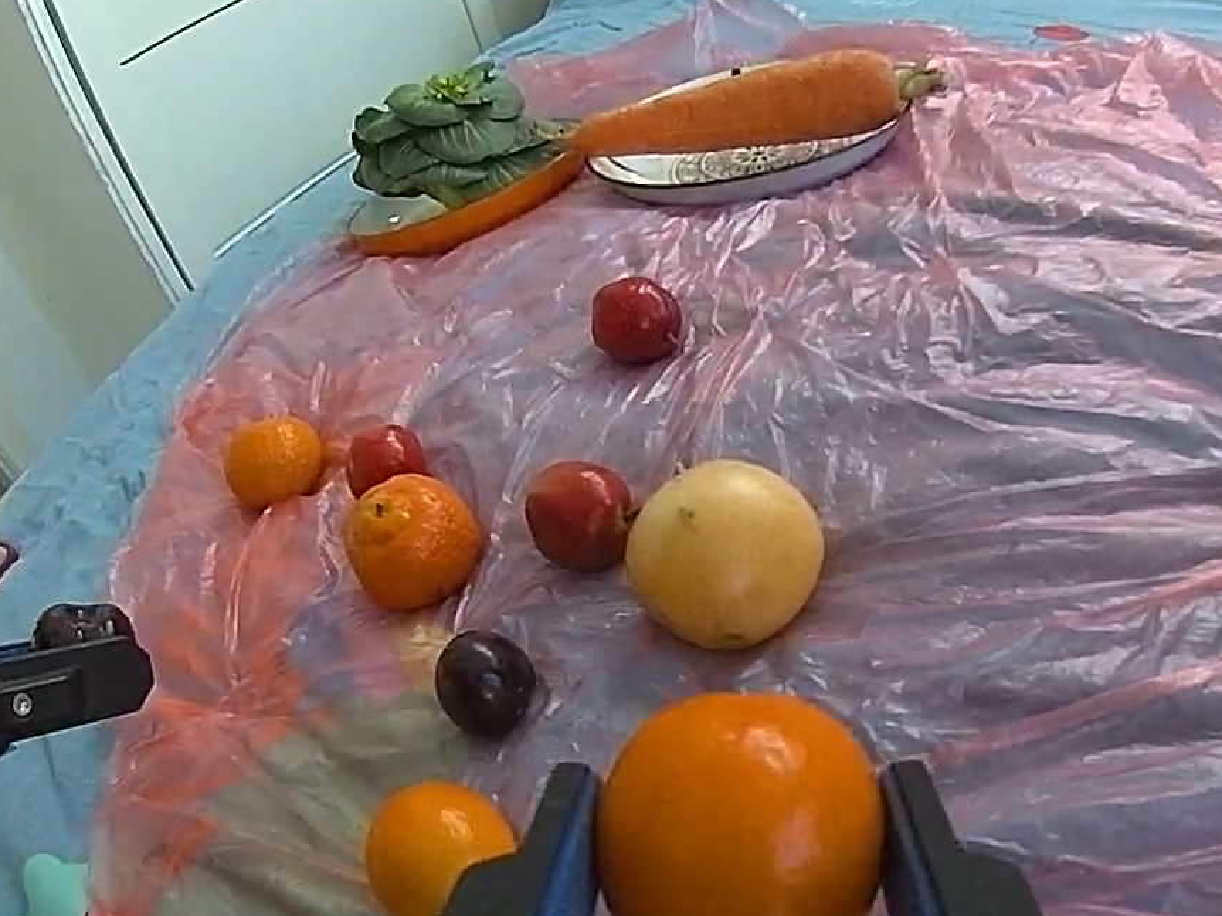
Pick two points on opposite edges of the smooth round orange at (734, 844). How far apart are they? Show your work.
Physical size ≈ 3.6 cm
Opposite edges: (597, 844), (882, 844)
Size in pixels = 882 - 597 = 285 px
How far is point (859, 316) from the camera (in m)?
0.302
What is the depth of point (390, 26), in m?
1.091
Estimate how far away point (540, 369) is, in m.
0.336
